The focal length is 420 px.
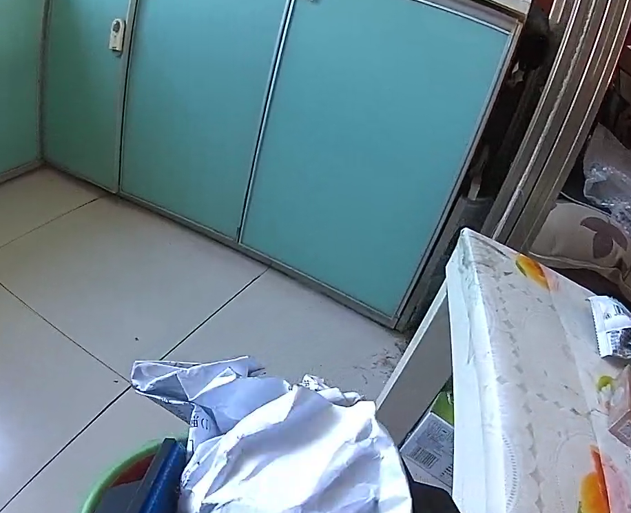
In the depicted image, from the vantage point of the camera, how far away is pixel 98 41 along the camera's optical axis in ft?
3.063

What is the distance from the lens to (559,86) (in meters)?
0.431

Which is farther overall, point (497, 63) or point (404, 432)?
point (497, 63)

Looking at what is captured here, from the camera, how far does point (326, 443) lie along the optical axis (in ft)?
0.277

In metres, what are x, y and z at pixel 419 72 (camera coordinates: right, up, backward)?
(0.190, 0.341, -0.708)

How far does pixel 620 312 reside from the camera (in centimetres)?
29.6

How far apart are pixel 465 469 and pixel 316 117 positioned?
0.744m

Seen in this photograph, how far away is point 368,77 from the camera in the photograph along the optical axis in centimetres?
74.9

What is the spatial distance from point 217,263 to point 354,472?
95.9 cm

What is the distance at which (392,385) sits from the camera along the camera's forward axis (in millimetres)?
454

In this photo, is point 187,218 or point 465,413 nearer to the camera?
point 465,413

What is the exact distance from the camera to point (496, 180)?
0.820 meters

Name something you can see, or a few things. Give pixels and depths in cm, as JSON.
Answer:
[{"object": "crumpled white paper wad", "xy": [292, 467], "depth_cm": 8.1}]

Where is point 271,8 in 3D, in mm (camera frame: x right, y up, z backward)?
(-76, 514, -758)

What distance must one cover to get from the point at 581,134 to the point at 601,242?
0.911ft

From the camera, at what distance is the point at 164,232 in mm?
1062

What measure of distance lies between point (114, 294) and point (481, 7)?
2.978 ft

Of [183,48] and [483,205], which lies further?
[183,48]
